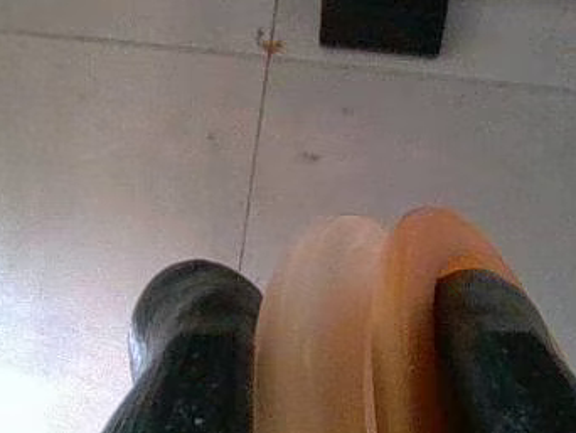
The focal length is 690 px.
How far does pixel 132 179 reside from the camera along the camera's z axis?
707 millimetres

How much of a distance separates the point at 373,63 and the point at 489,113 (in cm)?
12.2

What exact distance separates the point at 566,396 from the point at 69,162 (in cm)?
70.4

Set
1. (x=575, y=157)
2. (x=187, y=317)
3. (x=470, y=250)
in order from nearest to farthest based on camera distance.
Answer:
(x=187, y=317) < (x=470, y=250) < (x=575, y=157)

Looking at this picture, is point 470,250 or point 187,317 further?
point 470,250

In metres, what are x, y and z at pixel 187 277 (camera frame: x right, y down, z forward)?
(-0.015, 0.009, 0.101)

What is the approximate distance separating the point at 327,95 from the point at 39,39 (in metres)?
0.30

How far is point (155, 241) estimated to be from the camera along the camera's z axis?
0.70 meters

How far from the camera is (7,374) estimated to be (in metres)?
0.72

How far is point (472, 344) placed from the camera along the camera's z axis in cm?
7.1

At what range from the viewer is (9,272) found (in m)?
0.72

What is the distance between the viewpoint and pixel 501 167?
2.179 feet

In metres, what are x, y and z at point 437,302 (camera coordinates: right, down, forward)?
(0.018, 0.010, 0.082)

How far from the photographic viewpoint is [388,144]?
0.68 m

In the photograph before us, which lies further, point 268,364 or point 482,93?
point 482,93

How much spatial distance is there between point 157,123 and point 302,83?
0.15 metres

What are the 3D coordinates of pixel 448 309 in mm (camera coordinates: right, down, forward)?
(19, 11, 79)

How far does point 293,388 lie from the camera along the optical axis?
2.93 inches

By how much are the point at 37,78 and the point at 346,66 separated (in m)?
0.32

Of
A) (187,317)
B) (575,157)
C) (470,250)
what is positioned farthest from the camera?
(575,157)

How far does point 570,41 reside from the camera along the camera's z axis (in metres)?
0.66

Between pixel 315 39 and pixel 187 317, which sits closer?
pixel 187 317

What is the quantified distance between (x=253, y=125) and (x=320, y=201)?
101 mm
